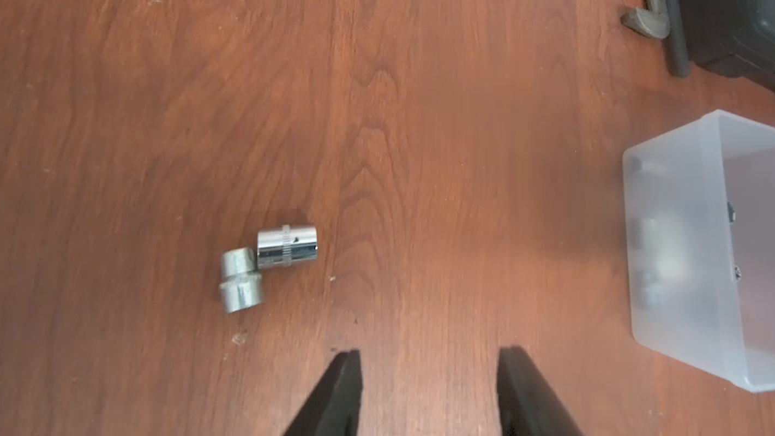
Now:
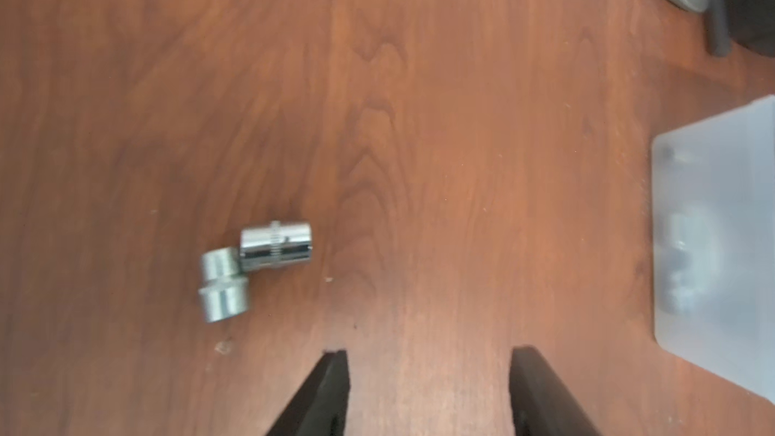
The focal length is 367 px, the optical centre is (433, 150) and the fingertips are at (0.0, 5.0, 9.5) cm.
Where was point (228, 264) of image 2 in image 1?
[245, 262]
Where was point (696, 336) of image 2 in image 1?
[668, 329]
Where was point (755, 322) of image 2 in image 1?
[714, 313]
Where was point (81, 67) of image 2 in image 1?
[120, 95]
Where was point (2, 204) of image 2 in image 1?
[52, 211]
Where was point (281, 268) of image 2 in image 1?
[290, 267]
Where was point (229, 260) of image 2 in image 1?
[246, 258]
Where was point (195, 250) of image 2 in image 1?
[216, 250]
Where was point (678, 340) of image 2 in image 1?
[653, 334]
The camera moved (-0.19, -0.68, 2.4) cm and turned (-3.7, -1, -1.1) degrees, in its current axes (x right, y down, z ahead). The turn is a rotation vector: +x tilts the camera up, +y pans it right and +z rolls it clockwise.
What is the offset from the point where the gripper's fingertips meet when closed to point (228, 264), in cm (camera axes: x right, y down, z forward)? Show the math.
In image 1: (245, 262)
Lens distortion: small
Corrected for the turn = (245, 262) rotated by (3.7, 1, 1.1) degrees = (254, 232)
Shift in y = 232 - 264 = -32 px
Pixels from centre = 232 - 150 = 82 px
Depth = (focal length * move down - pixels from centre * move ahead) / shift = (367 * (-0.68) - 82 * 2.4) / (-32) = (-249.56 - 196.8) / (-32) = -446.36 / (-32) = 13.9 cm
Right of the camera: about -7.7 cm
Down from the camera: about 4.0 cm
Offset = (right, down, depth) - fingertips = (-7.7, 4.0, 13.9) - (0.0, 5.0, 9.5) = (-7.7, -1.0, 4.4) cm
Is that point where the fingertips would close? no
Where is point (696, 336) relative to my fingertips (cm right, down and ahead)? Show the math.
In image 1: (668, 329)
Lens distortion: small
Corrected for the turn = (668, 329) rotated by (3.7, 1, 1.1) degrees = (667, 307)
Shift in x = 667 - 696 = -29 px
Pixels from centre = 667 - 433 = 234 px
Depth = (focal length * move right - pixels from centre * move ahead) / shift = (367 * (-0.19) - 234 * 2.4) / (-29) = (-69.73 - 561.6) / (-29) = -631.33 / (-29) = 21.8 cm
Right of the camera: about 15.7 cm
Down from the camera: about 10.3 cm
Offset = (right, down, depth) - fingertips = (15.7, 10.3, 21.8) - (0.0, 5.0, 9.5) = (15.7, 5.3, 12.3) cm
Is that point where the fingertips would close? no
